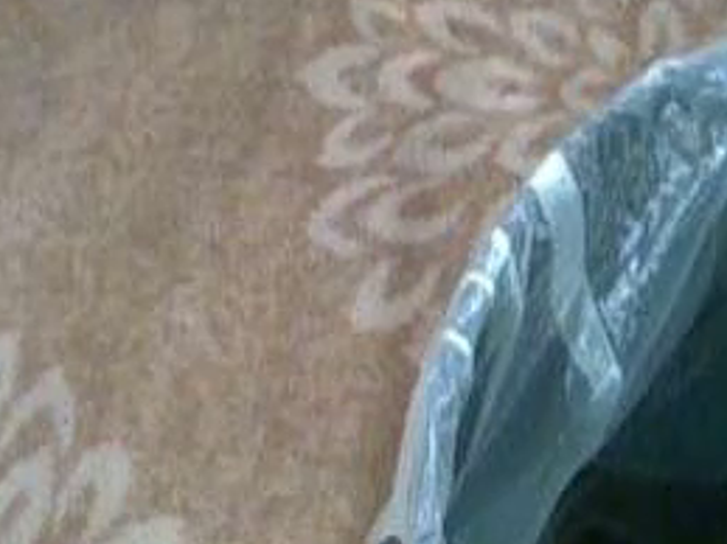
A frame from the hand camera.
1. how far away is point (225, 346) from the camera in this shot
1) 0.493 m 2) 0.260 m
1
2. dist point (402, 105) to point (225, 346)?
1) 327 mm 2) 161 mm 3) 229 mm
2
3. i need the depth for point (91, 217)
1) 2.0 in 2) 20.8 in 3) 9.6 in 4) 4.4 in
2
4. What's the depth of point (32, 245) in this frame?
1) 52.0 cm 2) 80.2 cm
1
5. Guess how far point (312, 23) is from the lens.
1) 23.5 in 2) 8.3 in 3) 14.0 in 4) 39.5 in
1
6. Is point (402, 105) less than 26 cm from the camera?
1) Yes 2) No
2
